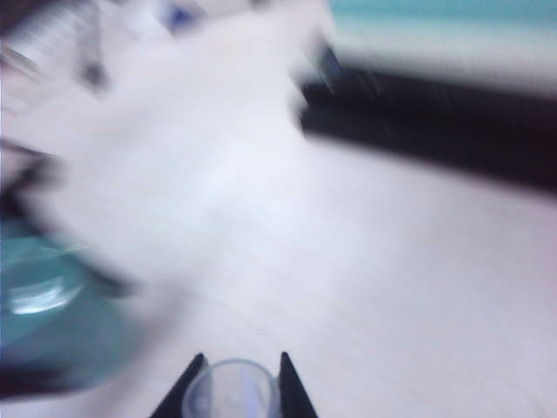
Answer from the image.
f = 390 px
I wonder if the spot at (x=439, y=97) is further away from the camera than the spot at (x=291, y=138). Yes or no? no
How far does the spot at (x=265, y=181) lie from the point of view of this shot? 10.8 inches
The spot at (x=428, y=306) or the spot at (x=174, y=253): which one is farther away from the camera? the spot at (x=174, y=253)
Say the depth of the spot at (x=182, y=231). 10.6 inches
